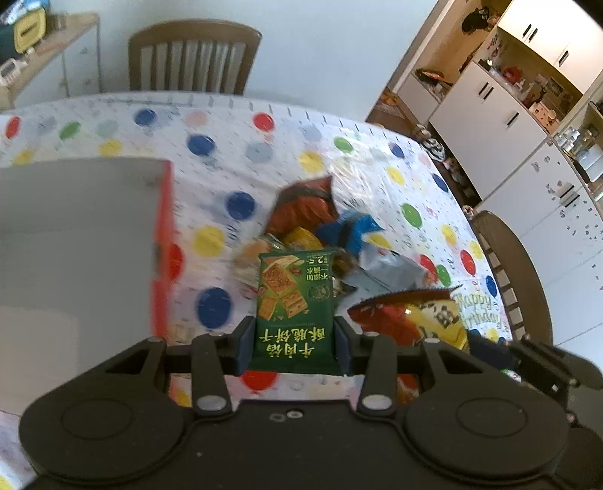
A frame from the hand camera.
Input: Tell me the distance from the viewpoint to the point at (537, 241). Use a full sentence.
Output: Relative to the camera, the point at (537, 241) sits at a depth of 1333 mm.
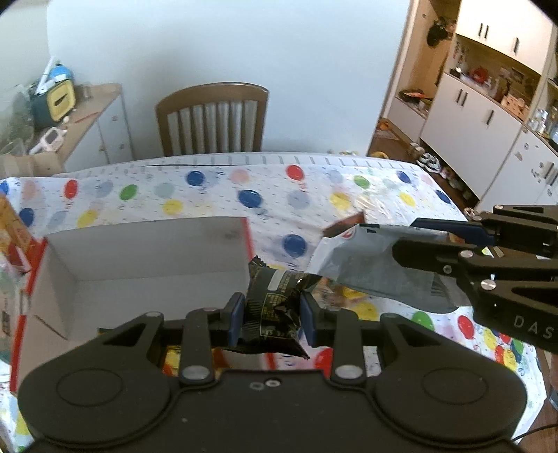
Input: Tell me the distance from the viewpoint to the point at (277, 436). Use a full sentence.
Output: Relative to the camera, the point at (277, 436) sits at a depth of 41 mm.
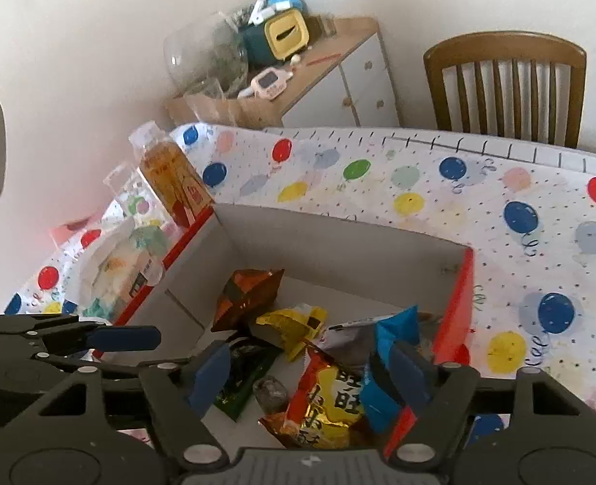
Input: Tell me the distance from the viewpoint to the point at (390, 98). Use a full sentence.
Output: Relative to the camera, the point at (390, 98) sits at a depth of 1097 mm.
